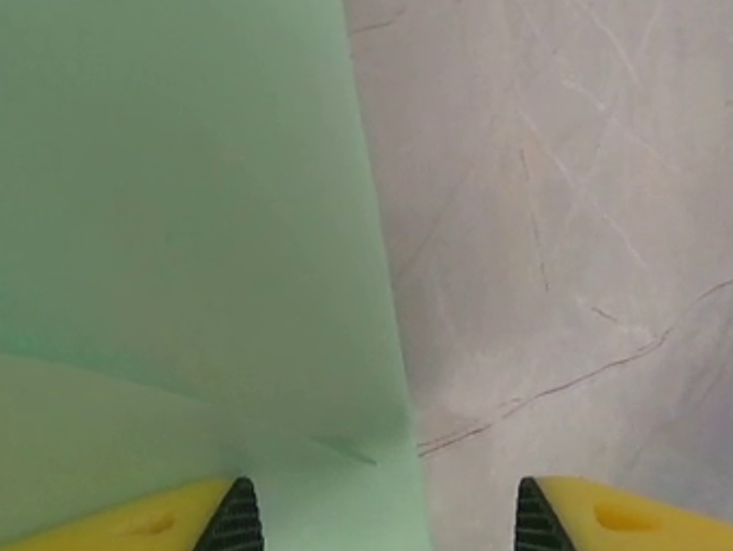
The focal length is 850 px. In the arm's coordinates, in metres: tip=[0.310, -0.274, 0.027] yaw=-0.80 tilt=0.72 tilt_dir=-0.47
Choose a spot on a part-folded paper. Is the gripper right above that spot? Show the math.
Part-folded paper: pixel (22, 156)
Where the gripper would land: (325, 480)
Gap right in the image ≈ -0.031 m
Gap up in the image ≈ 0.043 m
Image right, in the arm's axes = (cos(yaw), sin(yaw)) = (cos(-0.80), sin(-0.80)) = (0.697, -0.717)
Image up, in the arm's axes = (-sin(yaw), cos(yaw)) = (0.717, 0.697)
Move = gap right × image right + gap up × image up = -0.031 × (0.697, -0.717) + 0.043 × (0.717, 0.697) = (0.009, 0.052) m
Goal = tip + move = (0.310, -0.274) + (0.009, 0.052) = (0.319, -0.222) m
Distance to move = √(0.009² + 0.052²) = 0.053 m
Lined up (within 0.02 m)? 0.053 ≥ 0.02, so no
